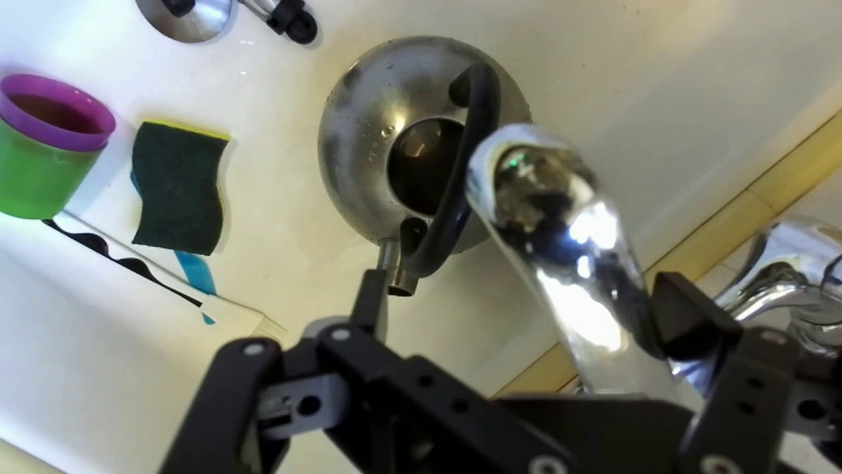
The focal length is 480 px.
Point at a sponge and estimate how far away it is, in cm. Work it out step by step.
Pixel: (177, 187)
Endpoints: (177, 251), (183, 128)
Size in pixels = √((183 - 177)² + (251 - 128)²) = 123 px
Real size ≈ 11.5 cm
Distance from the camera = focal length · real size / size in pixels = 480 · 11.5 / 123 = 44.9 cm
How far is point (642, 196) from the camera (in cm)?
49.4
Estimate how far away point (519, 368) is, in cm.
39.5
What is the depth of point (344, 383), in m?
0.11
